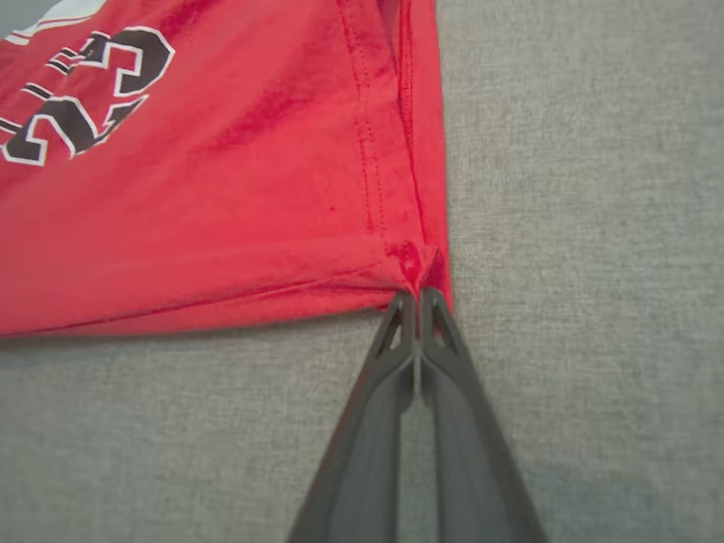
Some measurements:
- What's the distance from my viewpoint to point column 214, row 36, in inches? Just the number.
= 7.9
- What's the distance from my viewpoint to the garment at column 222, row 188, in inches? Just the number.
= 6.0
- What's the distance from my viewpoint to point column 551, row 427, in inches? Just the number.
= 3.5
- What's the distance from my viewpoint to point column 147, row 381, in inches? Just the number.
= 5.4
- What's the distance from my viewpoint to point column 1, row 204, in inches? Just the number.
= 7.9
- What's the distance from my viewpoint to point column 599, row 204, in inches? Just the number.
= 4.1
